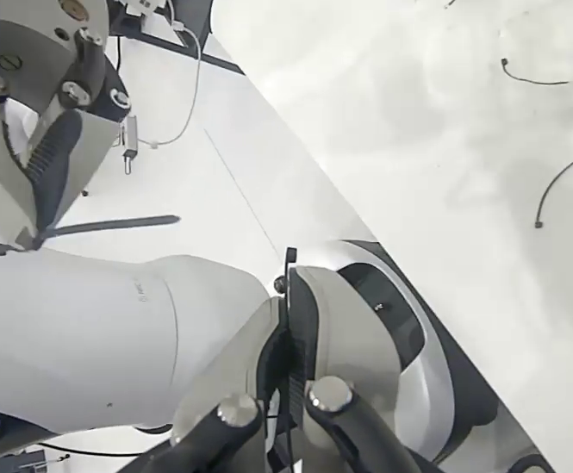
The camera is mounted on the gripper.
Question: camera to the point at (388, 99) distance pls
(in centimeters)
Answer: Approximately 43.7 cm

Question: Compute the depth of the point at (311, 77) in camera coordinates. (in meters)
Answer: Approximately 0.532 m

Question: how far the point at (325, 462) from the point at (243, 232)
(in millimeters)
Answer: Approximately 1633 mm

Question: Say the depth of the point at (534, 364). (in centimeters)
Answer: Approximately 29.6 cm

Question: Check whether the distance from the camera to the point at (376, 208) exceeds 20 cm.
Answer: Yes

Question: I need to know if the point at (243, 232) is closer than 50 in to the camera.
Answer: No

